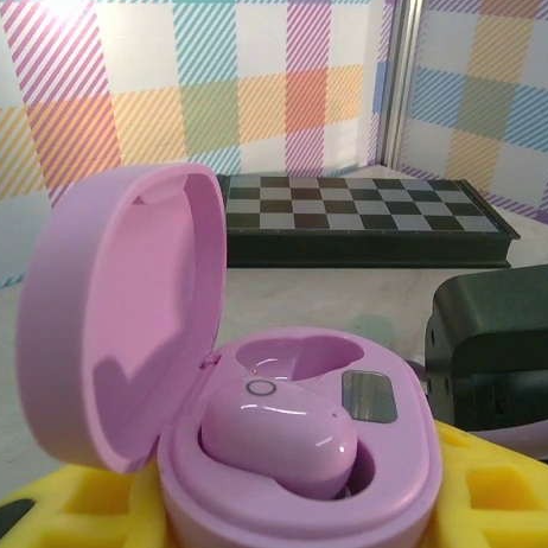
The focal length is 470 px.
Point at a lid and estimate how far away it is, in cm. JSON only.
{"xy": [120, 306], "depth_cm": 7.0}
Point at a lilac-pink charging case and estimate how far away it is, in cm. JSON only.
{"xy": [120, 369], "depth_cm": 7.0}
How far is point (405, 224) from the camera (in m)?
0.545
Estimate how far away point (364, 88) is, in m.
0.805
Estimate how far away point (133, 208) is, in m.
0.069
